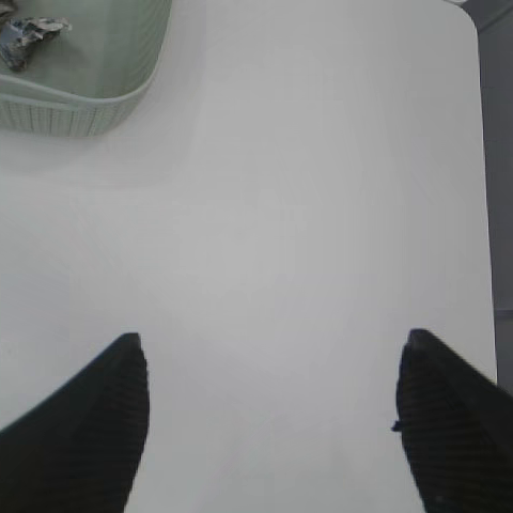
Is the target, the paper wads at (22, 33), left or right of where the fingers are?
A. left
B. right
A.
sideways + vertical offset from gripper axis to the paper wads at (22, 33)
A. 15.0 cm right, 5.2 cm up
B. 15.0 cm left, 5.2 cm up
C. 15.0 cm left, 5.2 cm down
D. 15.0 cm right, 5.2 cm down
B.
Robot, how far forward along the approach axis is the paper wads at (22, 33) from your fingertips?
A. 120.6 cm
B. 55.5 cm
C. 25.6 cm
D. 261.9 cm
C.
